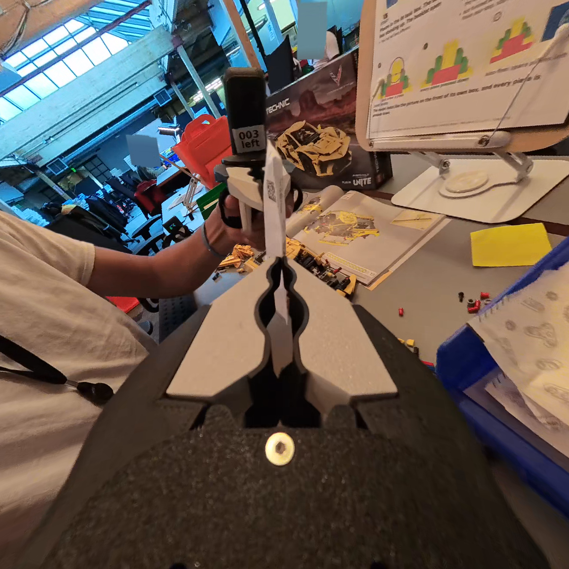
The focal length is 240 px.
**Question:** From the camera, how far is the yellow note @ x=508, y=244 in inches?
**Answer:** 12.7 in

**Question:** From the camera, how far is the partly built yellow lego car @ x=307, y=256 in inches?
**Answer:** 17.8 in

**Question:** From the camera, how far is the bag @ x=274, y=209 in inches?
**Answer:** 5.4 in

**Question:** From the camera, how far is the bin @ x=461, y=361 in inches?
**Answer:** 7.8 in

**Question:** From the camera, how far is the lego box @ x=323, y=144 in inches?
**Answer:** 23.8 in

